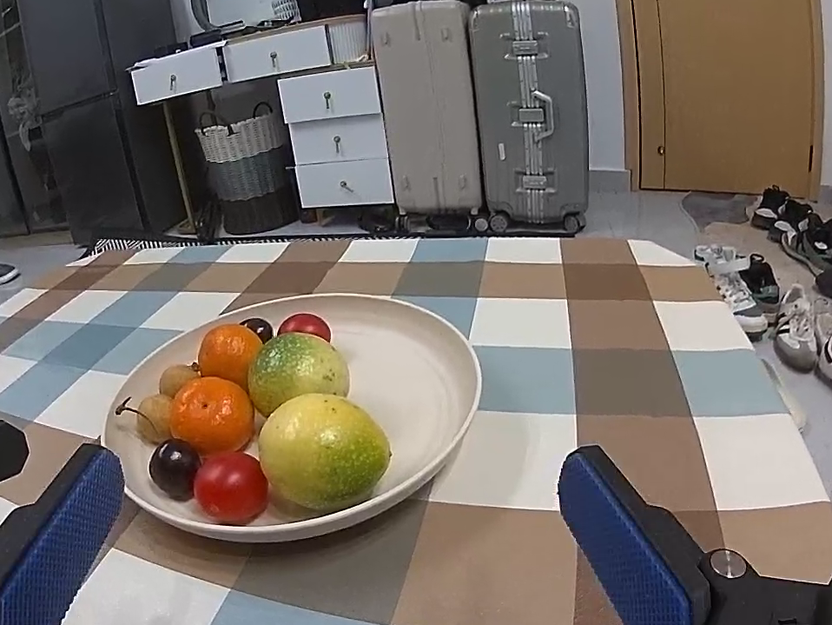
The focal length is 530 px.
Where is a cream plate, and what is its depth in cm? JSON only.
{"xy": [414, 370], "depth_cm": 34.6}
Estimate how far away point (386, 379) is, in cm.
34.6
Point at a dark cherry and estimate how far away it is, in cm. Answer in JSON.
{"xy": [174, 464], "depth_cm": 26.3}
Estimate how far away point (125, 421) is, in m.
0.316
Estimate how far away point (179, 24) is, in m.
2.502
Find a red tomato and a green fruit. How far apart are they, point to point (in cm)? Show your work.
Red tomato: pixel (231, 484), depth ~ 24.6 cm
Green fruit: pixel (323, 448), depth ~ 23.2 cm
Offset across the image ~ 5.1 cm
Depth offset = 24.6 - 23.2 = 1.4 cm
Total distance = sqrt(offset across the image**2 + depth offset**2) = sqrt(5.1**2 + 1.4**2) = 5.3 cm
